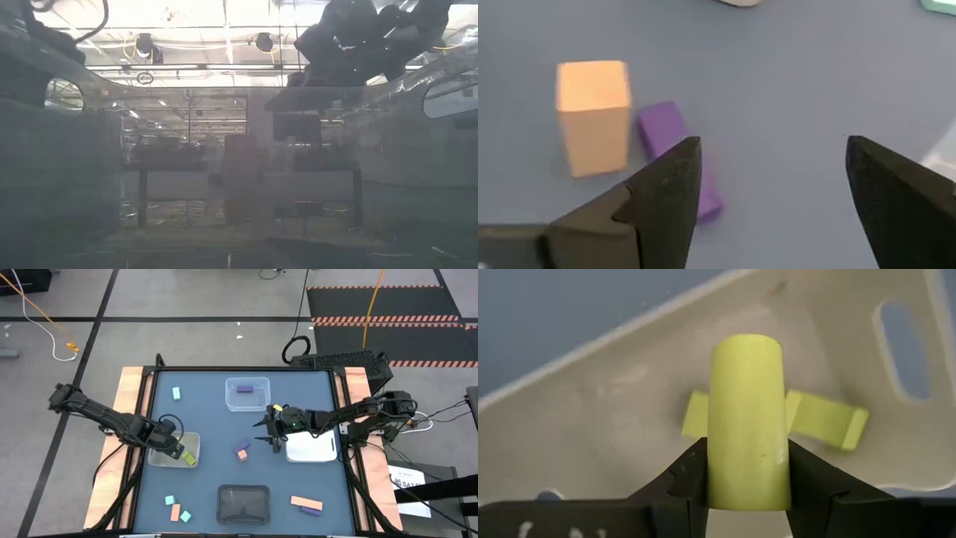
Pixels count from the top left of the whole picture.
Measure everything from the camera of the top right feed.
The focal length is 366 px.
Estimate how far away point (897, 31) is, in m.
0.382
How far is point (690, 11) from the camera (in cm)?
31.8
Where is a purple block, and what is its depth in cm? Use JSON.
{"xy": [666, 137], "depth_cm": 21.1}
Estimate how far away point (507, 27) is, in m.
0.254
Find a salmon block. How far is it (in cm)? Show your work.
Pixel: (593, 117)
Opposite edges: (559, 120), (630, 116)
Size in the image = sqrt((630 - 559)**2 + (120 - 116)**2) = 71 px
True size ~ 3.1 cm
Distance = focal length * true size / size in the image = 366 * 3.1 / 71 = 16.0 cm
